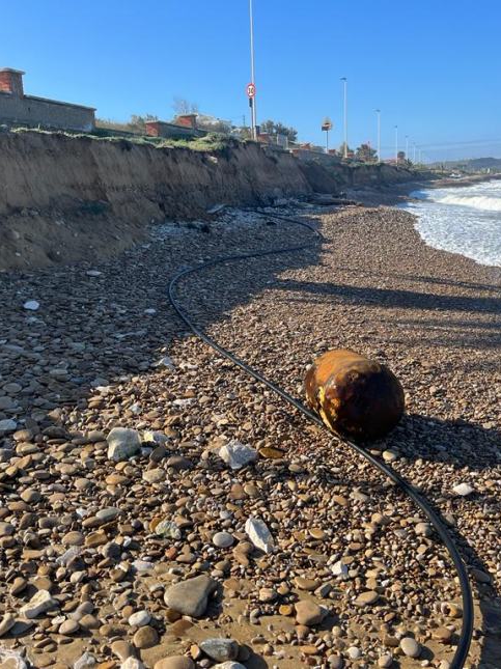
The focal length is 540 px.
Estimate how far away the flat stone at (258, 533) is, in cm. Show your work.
Endpoints: (249, 517), (271, 553)
Real size ~ 26.2 cm
Size in the image = sqrt((271 - 249)**2 + (553 - 517)**2) = 42 px
Distance from the camera = focal length * real size / size in the image = 540 * 26.2 / 42 = 336.9 cm
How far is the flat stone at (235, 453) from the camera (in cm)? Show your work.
Endpoints: (218, 454), (257, 454)
Real size ~ 30.6 cm
Size in the image = 257 - 218 = 39 px
Distance from the camera = focal length * real size / size in the image = 540 * 30.6 / 39 = 423.7 cm
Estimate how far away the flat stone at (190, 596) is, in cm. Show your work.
Endpoints: (164, 592), (215, 592)
Real size ~ 27.3 cm
Size in the image = 215 - 164 = 51 px
Distance from the camera = focal length * real size / size in the image = 540 * 27.3 / 51 = 289.1 cm
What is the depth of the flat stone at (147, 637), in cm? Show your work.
Endpoints: (131, 638), (159, 638)
Real size ~ 13.8 cm
Size in the image = 159 - 131 = 28 px
Distance from the camera = focal length * real size / size in the image = 540 * 13.8 / 28 = 266.1 cm
